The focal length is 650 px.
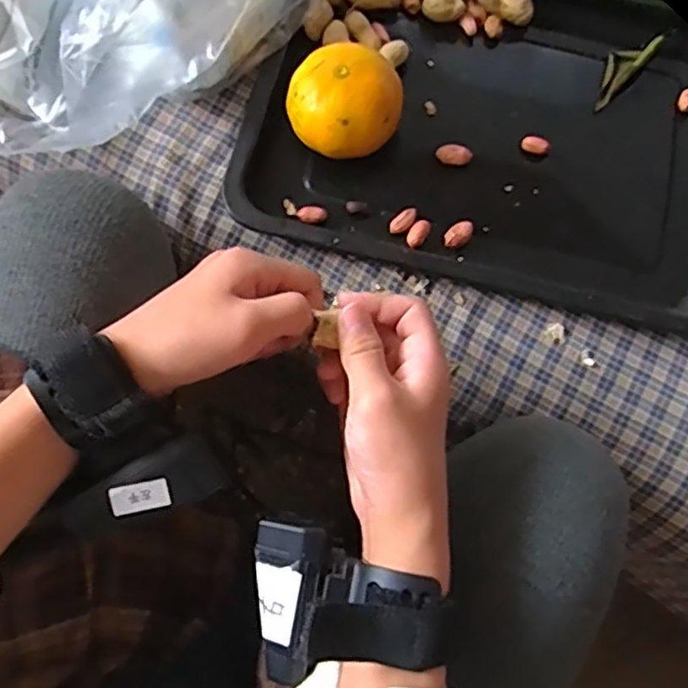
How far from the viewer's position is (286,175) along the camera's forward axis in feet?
1.29

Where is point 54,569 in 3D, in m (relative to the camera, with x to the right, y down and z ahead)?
(-0.131, 0.102, 0.294)

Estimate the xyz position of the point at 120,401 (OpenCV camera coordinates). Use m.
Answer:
(-0.087, 0.023, 0.254)

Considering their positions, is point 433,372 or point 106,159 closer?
point 433,372

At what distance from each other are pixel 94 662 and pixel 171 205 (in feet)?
0.81

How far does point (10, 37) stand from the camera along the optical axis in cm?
37.2

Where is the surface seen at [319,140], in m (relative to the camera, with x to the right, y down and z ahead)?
(-0.014, -0.115, 0.374)

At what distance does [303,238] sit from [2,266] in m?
0.15

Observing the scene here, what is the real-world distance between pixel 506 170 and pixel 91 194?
0.24 metres

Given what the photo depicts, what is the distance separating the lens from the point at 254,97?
397mm

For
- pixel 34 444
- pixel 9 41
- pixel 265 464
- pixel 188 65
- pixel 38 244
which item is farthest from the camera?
pixel 265 464

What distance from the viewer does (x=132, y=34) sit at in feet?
1.07

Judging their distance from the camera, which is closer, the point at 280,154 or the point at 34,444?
the point at 34,444

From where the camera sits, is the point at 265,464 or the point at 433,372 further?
the point at 265,464

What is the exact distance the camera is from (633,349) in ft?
1.25

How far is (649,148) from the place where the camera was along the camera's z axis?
42.0 centimetres

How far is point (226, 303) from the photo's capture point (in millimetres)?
268

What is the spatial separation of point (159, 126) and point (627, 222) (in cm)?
29.4

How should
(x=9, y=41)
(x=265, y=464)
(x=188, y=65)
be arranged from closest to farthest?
1. (x=188, y=65)
2. (x=9, y=41)
3. (x=265, y=464)

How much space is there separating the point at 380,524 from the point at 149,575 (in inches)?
5.17

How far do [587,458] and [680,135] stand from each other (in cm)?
24.4

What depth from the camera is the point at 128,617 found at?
30.5cm

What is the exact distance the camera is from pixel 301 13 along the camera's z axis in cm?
41.0
